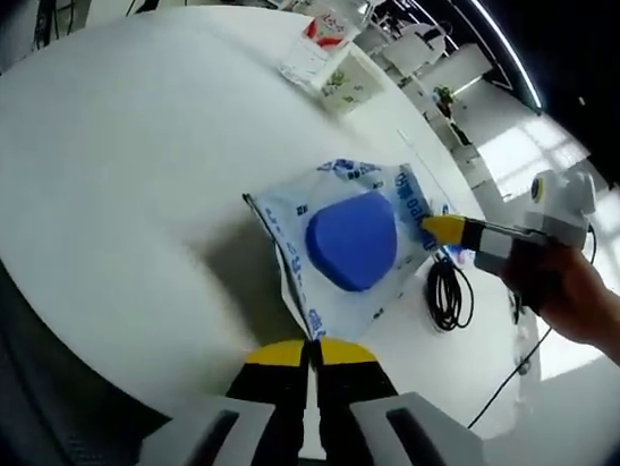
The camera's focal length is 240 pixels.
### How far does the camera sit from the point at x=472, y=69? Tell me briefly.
149 inches, roughly.

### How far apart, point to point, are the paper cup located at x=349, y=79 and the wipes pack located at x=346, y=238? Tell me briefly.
8 inches

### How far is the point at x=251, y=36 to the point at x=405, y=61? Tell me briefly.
About 103 inches.

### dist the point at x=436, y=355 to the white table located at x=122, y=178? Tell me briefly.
~14 inches

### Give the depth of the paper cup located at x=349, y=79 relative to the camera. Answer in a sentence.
The camera is 10 inches from the paper cup located at x=349, y=79.

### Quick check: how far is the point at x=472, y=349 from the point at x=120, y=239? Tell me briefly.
Around 21 inches, point to point.

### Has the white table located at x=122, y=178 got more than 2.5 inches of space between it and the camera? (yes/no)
yes

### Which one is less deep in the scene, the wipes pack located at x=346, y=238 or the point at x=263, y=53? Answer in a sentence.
It looks like the wipes pack located at x=346, y=238 is nearer.

